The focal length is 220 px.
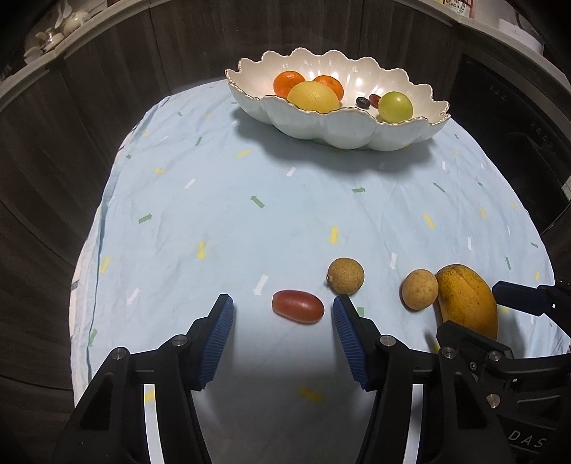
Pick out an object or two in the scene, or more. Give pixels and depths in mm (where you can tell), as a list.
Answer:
- pale blue cloth [249, 232]: 158 mm
- red oblong grape [298, 306]: 118 mm
- yellow mango [468, 303]

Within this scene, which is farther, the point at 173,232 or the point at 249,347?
the point at 173,232

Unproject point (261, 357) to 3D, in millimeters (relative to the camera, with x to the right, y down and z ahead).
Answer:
(-13, 66, 113)

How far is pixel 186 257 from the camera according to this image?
14.6 cm

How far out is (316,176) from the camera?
189 millimetres

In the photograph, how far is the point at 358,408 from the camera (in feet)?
0.310

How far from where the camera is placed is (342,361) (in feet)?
0.363

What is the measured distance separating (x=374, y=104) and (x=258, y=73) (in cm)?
17.4

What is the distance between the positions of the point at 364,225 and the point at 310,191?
2.11 inches

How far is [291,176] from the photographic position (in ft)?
0.618

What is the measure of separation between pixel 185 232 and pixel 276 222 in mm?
70

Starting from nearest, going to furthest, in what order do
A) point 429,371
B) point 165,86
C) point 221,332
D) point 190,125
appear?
point 429,371
point 221,332
point 190,125
point 165,86

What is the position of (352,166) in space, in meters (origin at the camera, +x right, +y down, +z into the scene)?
(0.067, -0.075, 0.198)

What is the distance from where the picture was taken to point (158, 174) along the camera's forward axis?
7.52 inches

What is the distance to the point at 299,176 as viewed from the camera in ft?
0.618

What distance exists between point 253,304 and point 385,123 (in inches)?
6.53

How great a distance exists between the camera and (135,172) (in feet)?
0.635

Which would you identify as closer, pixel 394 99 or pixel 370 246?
pixel 370 246
